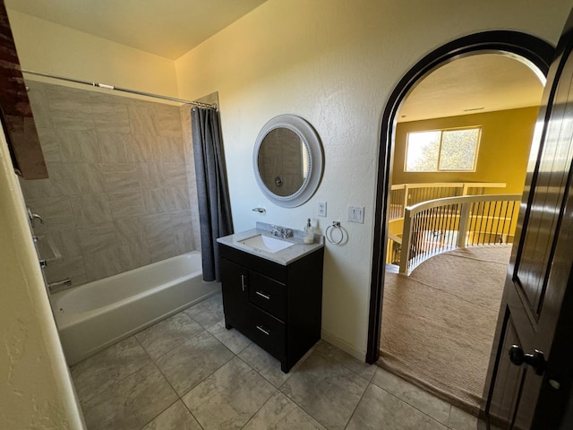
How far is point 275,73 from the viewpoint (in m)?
1.82

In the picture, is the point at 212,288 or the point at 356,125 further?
the point at 212,288

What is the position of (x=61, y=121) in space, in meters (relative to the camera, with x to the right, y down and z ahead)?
(-1.99, -0.83, 2.04)

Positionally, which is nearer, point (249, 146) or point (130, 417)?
point (130, 417)

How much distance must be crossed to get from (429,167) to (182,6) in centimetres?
623

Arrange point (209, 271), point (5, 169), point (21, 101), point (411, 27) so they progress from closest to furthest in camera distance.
point (5, 169)
point (21, 101)
point (411, 27)
point (209, 271)

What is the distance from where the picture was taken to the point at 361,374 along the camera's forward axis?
1.66 meters

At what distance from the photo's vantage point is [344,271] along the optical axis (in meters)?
1.75

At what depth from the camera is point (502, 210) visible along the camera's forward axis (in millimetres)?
4199

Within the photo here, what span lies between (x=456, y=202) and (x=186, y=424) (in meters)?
4.05

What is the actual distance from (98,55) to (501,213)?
6.25 metres

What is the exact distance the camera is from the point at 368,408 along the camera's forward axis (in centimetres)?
143

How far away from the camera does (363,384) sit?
1.58m

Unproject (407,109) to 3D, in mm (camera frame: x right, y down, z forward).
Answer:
(2400, -2081, 4555)

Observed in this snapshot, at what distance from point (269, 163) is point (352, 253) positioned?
3.42 ft

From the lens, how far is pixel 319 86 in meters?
1.61

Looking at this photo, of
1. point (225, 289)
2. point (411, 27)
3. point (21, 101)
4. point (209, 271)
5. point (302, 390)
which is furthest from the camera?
point (209, 271)

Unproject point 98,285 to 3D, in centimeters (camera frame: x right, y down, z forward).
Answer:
(-192, 72, 235)

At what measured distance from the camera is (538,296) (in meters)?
0.74

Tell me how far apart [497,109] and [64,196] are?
23.8ft

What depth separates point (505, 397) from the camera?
0.95 meters

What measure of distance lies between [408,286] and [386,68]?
7.85 feet

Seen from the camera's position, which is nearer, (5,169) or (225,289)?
(5,169)
